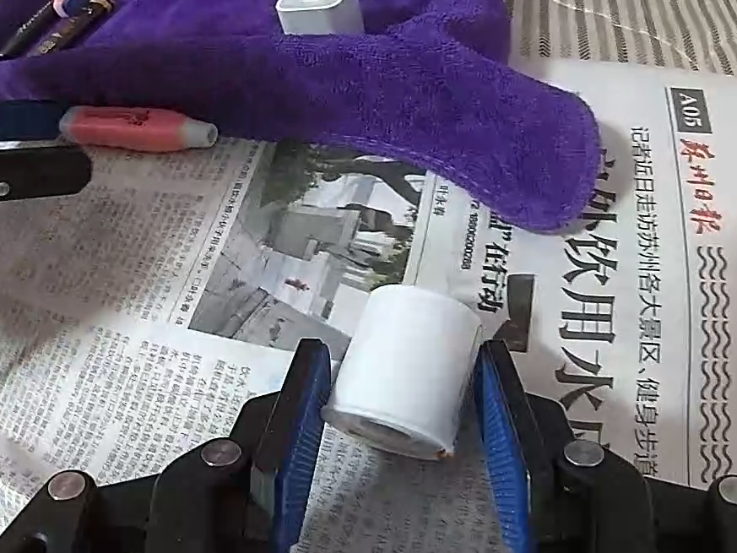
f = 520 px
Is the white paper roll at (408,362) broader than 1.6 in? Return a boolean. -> false
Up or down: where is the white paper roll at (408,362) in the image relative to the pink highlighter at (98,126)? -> down
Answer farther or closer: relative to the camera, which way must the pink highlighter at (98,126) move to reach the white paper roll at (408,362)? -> closer
